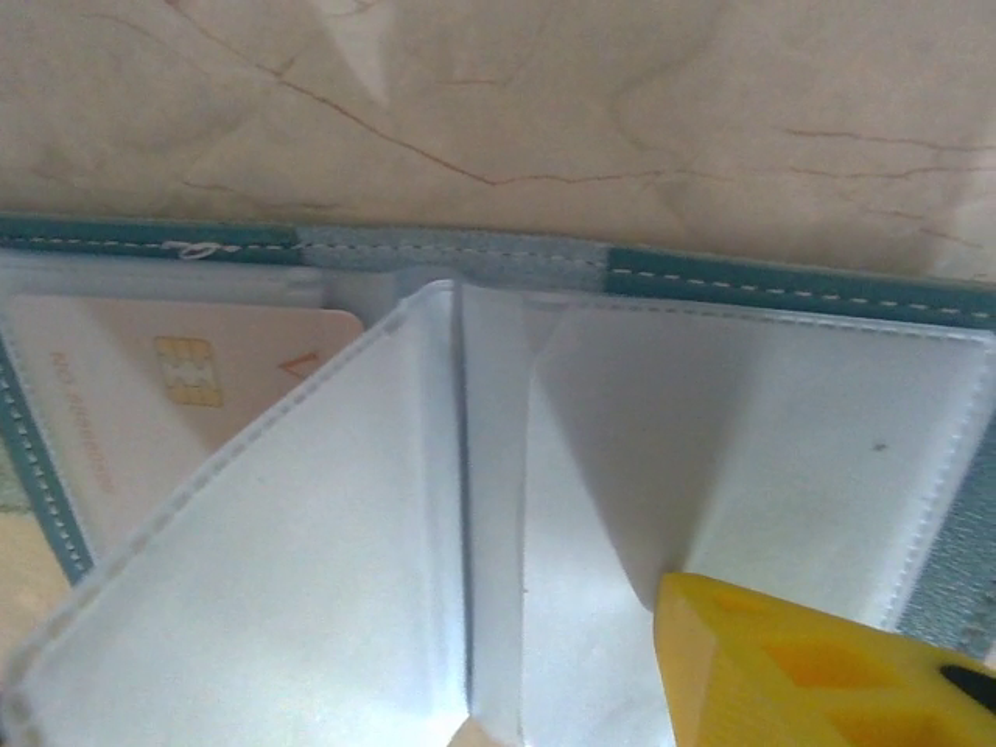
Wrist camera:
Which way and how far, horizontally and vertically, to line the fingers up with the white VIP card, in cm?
Left by 5.8cm; up by 2.7cm
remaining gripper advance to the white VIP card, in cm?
2.0cm
